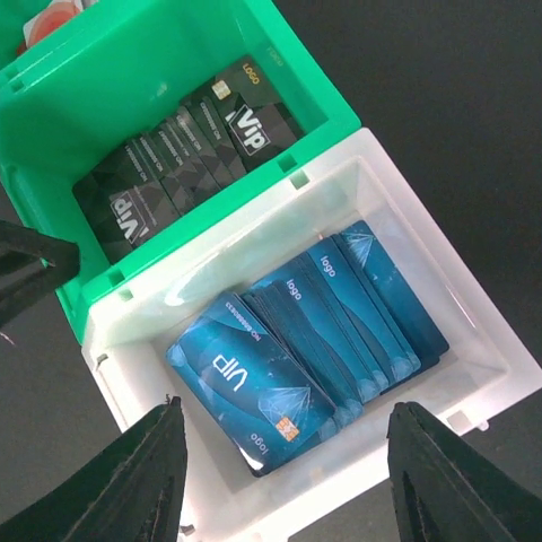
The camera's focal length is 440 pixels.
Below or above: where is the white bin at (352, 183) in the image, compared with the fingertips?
Above.
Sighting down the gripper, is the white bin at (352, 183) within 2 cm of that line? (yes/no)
No.
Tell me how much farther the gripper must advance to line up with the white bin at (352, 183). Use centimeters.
Approx. 12.5 cm.
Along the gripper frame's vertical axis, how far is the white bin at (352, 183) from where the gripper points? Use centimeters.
Up 2.1 cm.
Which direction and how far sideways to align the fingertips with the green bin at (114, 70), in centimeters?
Left 9.4 cm.
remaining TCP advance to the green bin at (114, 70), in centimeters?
Approx. 19.1 cm.
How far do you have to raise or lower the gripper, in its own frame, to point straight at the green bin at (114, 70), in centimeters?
Up 6.6 cm.
